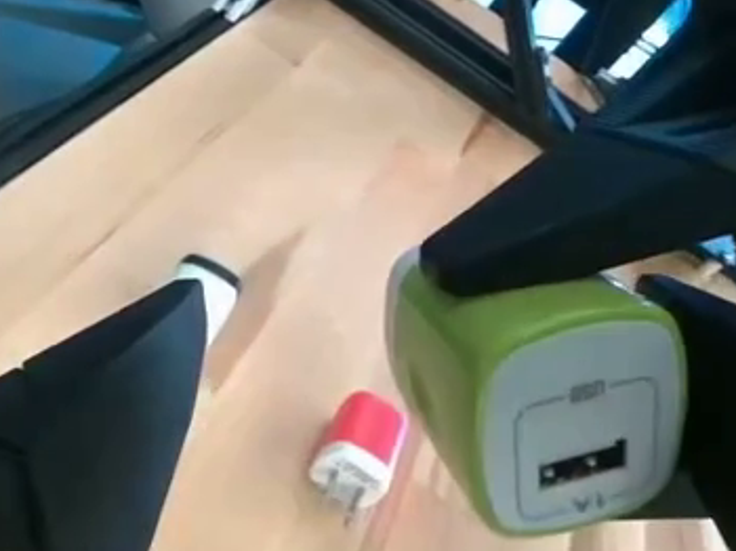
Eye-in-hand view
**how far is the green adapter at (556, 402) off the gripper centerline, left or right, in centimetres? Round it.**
Approximately 1cm to the right.

